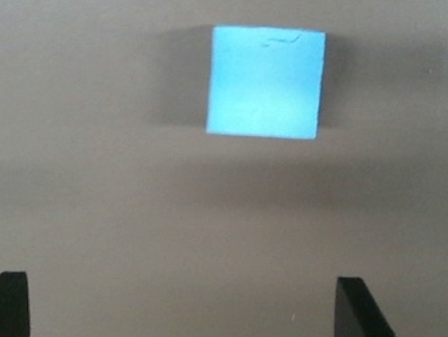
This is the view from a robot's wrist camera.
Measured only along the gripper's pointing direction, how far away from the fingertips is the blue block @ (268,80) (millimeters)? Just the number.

128

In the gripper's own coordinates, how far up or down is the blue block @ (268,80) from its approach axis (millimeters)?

up by 67

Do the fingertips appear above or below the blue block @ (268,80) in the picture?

below

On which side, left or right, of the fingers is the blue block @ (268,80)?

right

